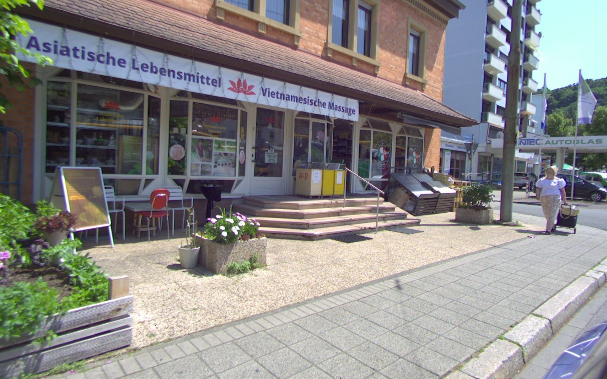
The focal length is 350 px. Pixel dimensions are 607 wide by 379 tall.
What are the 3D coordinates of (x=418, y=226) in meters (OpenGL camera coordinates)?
(2.78, -0.87, -8.67)

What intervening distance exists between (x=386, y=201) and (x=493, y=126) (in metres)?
29.6

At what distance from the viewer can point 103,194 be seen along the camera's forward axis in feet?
17.2

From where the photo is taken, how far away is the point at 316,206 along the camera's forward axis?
25.8 feet

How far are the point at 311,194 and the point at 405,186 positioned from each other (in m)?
4.08

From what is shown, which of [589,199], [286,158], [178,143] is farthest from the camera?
[589,199]

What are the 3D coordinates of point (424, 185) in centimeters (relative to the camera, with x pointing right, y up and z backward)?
(399, 14, -1175)

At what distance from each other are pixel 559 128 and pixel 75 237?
79.4 m

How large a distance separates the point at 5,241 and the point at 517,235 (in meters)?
9.03

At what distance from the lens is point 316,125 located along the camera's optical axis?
9469 millimetres

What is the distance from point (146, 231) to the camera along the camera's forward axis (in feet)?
20.9

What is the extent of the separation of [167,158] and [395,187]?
7.66 m

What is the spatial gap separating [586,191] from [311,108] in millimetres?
22306

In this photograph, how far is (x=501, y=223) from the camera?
9.79 m

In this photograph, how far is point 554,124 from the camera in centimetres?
6641

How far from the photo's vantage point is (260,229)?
663 centimetres

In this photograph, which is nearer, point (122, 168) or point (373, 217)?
point (122, 168)

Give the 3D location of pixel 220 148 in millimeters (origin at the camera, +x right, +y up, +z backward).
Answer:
(-1763, 832, -7426)

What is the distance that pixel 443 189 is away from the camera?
1183 cm

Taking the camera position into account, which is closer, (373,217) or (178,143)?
(178,143)

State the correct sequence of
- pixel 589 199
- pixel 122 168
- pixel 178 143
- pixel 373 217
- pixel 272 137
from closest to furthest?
pixel 122 168 → pixel 178 143 → pixel 373 217 → pixel 272 137 → pixel 589 199

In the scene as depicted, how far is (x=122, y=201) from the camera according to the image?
6.32 m

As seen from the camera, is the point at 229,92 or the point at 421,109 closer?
the point at 229,92
